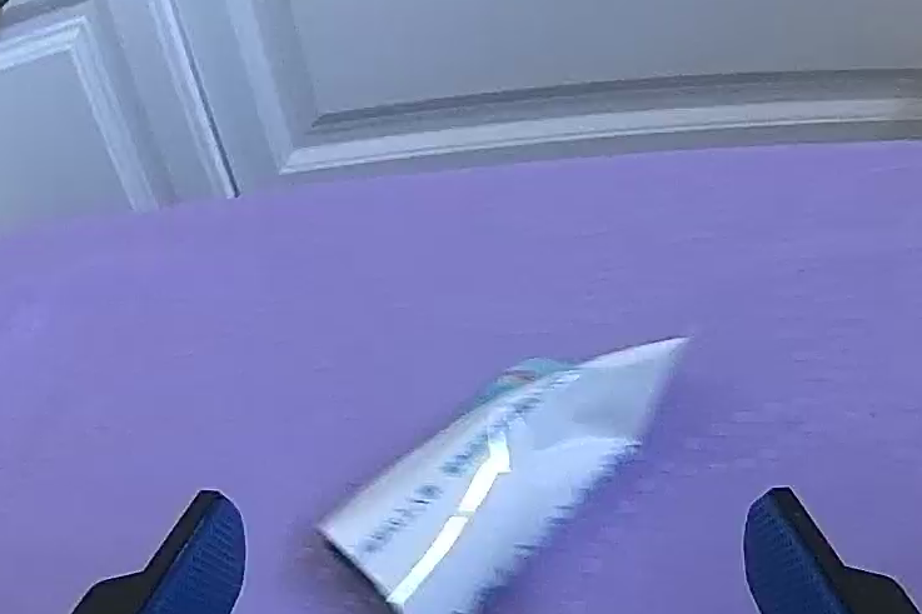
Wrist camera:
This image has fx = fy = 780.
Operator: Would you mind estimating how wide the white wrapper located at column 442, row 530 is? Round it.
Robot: 3 centimetres.
